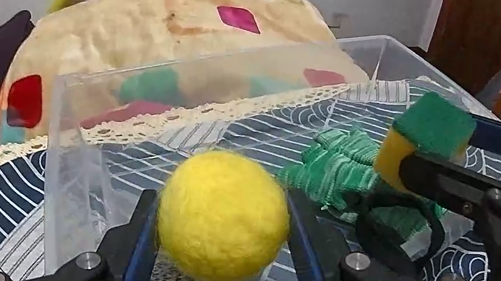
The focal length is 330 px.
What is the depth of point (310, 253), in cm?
8.1
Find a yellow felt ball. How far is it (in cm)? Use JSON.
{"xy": [224, 210], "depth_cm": 9.7}
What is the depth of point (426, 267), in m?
0.159
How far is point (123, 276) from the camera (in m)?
0.071
